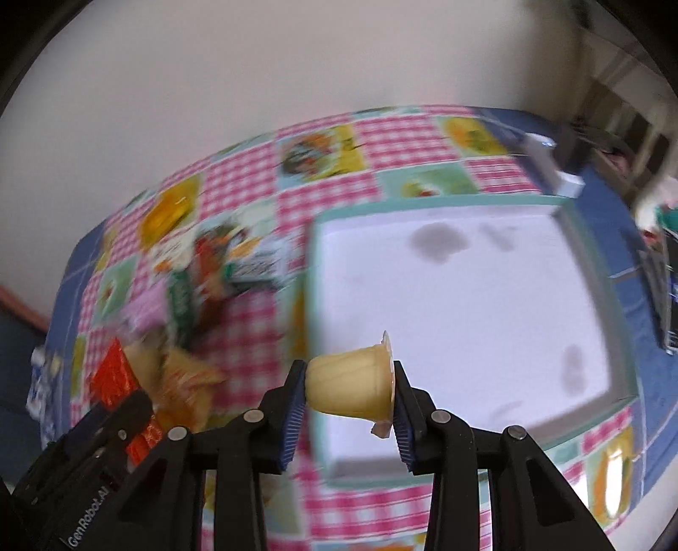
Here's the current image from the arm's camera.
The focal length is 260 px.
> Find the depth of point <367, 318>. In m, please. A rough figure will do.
0.22 m.
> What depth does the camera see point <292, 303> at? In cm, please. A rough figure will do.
24 cm.
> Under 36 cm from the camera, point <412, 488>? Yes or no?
Yes.
